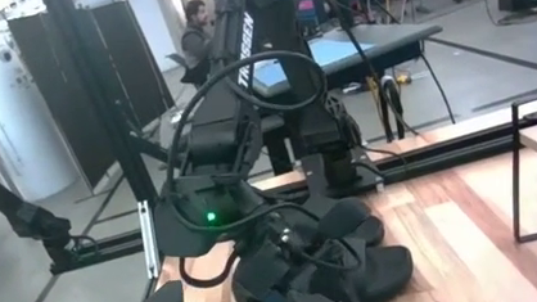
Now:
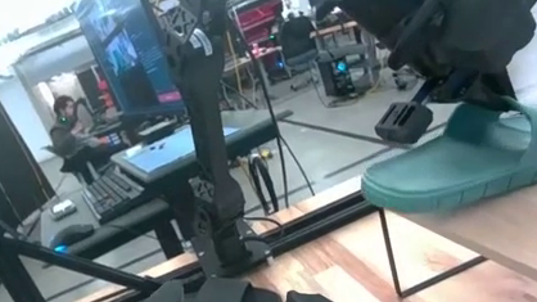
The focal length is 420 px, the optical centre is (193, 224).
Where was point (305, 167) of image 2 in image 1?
[449, 97]
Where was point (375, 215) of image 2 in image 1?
[509, 154]
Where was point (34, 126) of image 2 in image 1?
[160, 32]
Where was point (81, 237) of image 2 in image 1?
hidden
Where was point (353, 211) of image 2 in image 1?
[486, 147]
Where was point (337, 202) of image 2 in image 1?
[469, 135]
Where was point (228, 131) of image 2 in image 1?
[361, 48]
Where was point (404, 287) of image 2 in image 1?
[524, 232]
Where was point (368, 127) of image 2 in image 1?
out of view
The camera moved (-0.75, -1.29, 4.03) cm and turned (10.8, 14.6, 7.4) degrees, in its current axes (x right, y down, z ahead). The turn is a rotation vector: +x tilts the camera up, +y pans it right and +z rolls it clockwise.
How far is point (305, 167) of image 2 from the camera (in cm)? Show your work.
Match in image 1: (449, 97)
Lens distortion: small
Corrected for the turn = (449, 97) rotated by (-10.8, -14.6, -7.4) degrees = (302, 168)
Parallax in x = 302 − 305 = -3 px, too small to triangulate
Depth ≈ 356.6 cm
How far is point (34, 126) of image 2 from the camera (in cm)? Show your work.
Match in image 1: (160, 32)
Lens distortion: small
Corrected for the turn = (160, 32) rotated by (-10.8, -14.6, -7.4) degrees = (34, 125)
Parallax in y = 125 − 126 = -1 px, too small to triangulate
Depth ≈ 479.6 cm
